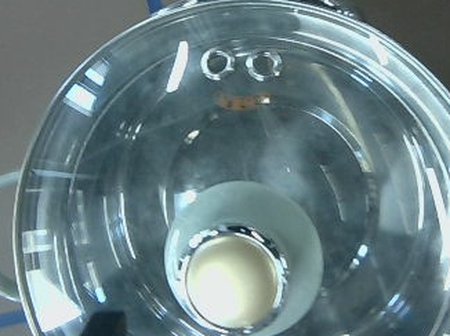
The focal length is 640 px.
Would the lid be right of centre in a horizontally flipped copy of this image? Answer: No.
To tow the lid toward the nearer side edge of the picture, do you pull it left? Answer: No.
